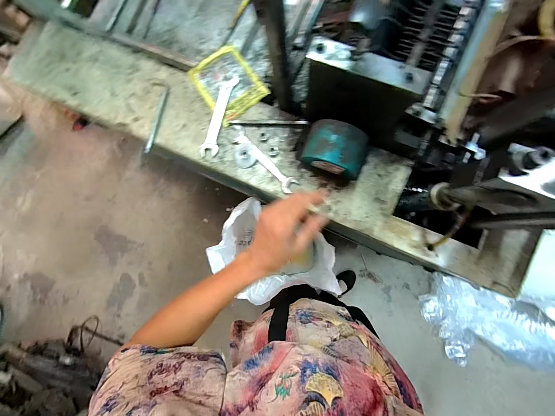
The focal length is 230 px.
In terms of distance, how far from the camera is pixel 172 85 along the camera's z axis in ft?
1.637

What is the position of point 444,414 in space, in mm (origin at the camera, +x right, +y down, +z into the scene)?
(881, 1090, 1234)

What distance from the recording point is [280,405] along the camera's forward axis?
0.219 meters

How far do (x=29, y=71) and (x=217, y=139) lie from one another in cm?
47.3

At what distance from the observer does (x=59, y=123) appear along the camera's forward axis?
155.7 cm

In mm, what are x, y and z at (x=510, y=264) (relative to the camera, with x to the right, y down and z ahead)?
(404, 99, 405)

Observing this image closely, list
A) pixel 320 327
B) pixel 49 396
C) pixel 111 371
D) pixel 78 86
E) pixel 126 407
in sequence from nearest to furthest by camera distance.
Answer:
pixel 126 407 → pixel 111 371 → pixel 320 327 → pixel 78 86 → pixel 49 396

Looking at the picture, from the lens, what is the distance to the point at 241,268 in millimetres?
332

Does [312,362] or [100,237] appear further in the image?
[100,237]

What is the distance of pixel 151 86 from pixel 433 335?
1656mm

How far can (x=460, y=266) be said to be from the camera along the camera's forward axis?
41.6 cm

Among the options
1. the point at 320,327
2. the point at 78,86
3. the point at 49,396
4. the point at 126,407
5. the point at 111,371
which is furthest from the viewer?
the point at 49,396

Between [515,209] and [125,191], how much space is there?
175.4 centimetres

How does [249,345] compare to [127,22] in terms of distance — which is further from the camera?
[127,22]

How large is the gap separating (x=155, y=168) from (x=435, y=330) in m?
1.860

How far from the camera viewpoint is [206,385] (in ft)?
0.830

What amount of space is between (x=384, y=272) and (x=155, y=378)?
4.278 ft

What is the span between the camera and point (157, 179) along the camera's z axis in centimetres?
146.1

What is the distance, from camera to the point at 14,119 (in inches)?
65.99

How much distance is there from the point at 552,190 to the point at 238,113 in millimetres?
459

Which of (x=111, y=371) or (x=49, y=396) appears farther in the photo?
(x=49, y=396)

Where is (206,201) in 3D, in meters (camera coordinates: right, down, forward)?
(-0.429, -0.040, 1.423)

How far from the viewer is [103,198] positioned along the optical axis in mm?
1496
